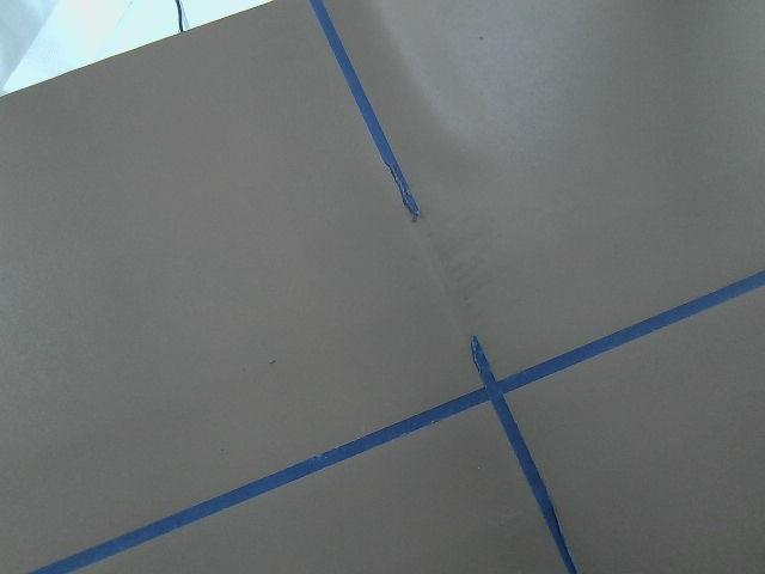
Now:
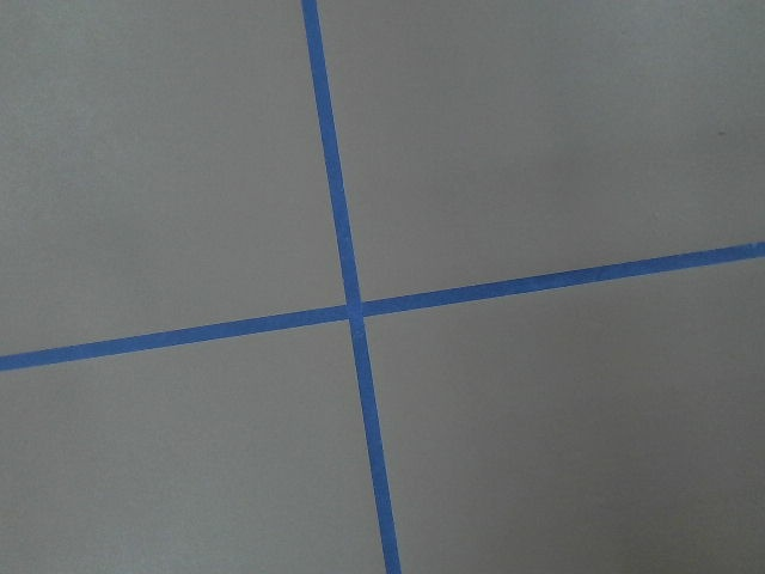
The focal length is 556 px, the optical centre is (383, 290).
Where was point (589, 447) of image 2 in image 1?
out of view
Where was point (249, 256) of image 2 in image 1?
out of view
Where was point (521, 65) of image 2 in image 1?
[98, 342]
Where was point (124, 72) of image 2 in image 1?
out of view
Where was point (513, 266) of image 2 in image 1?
[107, 527]
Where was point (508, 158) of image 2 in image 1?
[94, 426]
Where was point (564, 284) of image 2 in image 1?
[157, 534]
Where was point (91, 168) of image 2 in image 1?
out of view
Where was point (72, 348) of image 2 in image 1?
out of view
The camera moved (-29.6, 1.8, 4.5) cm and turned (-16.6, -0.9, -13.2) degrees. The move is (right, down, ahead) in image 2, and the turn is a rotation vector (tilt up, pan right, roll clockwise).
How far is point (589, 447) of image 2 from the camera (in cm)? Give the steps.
Match in image 1: out of view, so can't triangulate
Estimated depth ≈ 37.2 cm
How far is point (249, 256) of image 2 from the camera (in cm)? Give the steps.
Match in image 1: out of view, so can't triangulate
Estimated depth ≈ 37.7 cm
